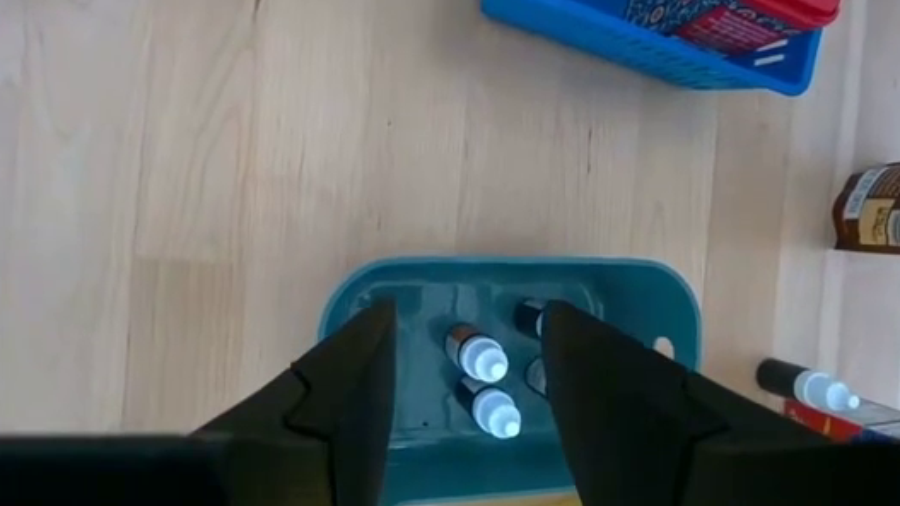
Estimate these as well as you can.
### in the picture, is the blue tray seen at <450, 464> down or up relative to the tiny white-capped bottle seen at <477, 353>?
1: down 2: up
1

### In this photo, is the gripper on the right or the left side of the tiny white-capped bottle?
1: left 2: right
1

